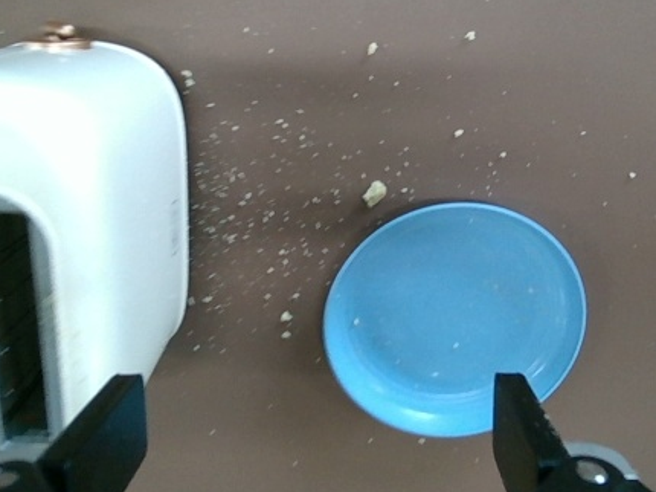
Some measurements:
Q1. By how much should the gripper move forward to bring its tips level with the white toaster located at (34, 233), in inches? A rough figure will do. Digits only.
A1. 4

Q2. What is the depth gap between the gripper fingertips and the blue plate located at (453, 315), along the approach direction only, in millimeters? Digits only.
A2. 292

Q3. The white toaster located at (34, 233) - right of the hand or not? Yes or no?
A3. no

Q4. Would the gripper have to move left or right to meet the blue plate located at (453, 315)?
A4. right

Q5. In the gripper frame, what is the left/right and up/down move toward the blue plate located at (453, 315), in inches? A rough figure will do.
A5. right 3, down 3

